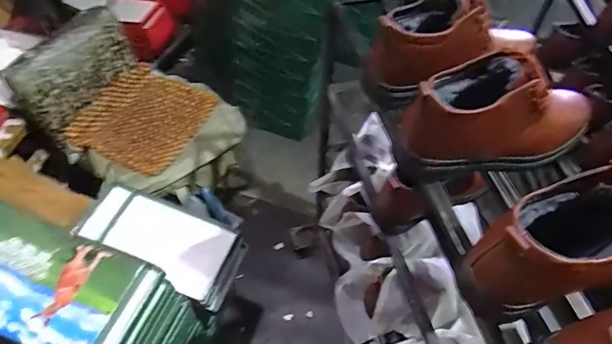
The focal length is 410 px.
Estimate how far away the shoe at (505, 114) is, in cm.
53.6
